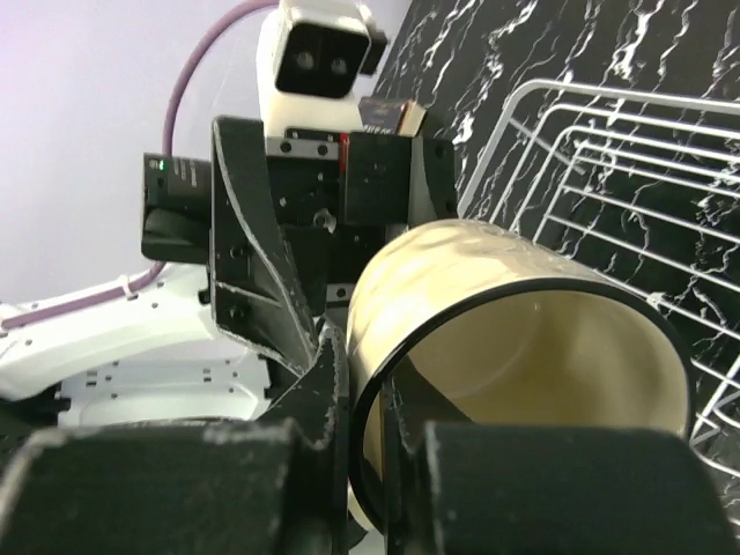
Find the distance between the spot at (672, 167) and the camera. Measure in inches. 14.9 inches.
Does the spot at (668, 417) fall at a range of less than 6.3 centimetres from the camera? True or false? False.
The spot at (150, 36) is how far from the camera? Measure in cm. 58.3 centimetres.
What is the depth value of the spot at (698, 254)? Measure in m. 0.353 metres.
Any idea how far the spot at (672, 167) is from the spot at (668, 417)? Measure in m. 0.334 metres.
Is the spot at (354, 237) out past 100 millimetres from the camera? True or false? True.
